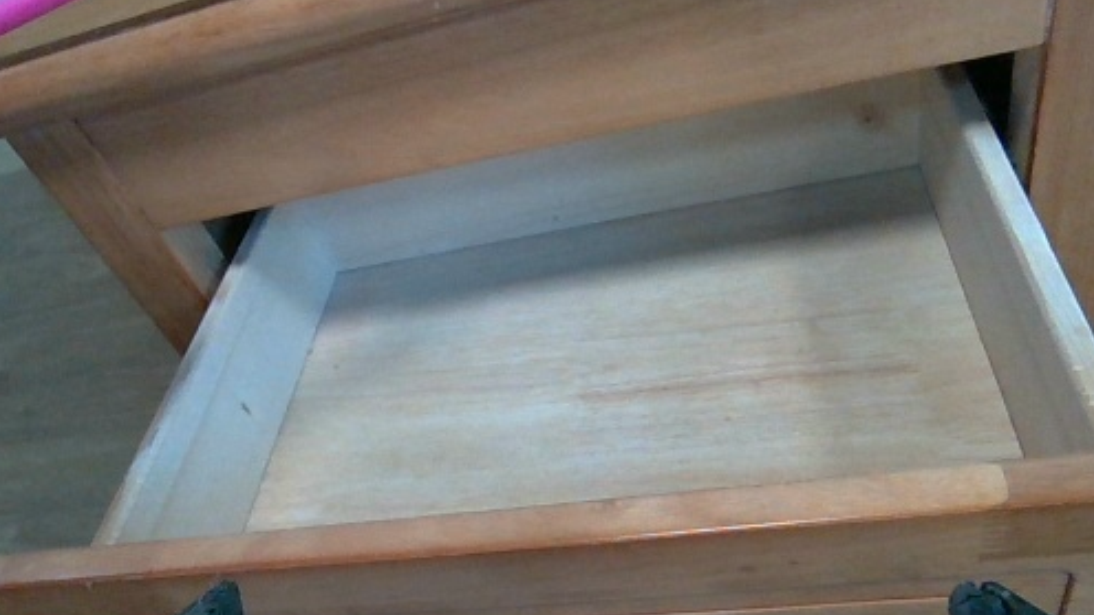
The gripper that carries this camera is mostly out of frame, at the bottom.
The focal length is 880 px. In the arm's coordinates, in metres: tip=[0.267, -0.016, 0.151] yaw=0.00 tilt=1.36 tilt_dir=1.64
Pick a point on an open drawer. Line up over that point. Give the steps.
Open drawer: pixel (475, 532)
Going straight down, the gripper lands: below the picture
Offset right in the picture: about -0.051 m
Offset up in the picture: about 0.096 m
Picture right, in the arm's axes = (cos(yaw), sin(yaw)) = (cos(0.00), sin(0.00)) = (1.000, 0.000)
Picture up, in the arm's axes = (-sin(yaw), cos(yaw)) = (0.000, 1.000)
Move = offset right * picture right + offset up * picture up = -0.051 * (1.000, 0.000) + 0.096 * (0.000, 1.000) = (-0.051, 0.096) m
New position = tip + move = (0.267, -0.016) + (-0.051, 0.096) = (0.216, 0.080) m
Length of the move = sqrt((-0.051)^2 + 0.096^2) = 0.109 m
Lined up to begin with (within 0.02 m)? 0.109 >= 0.02, so no
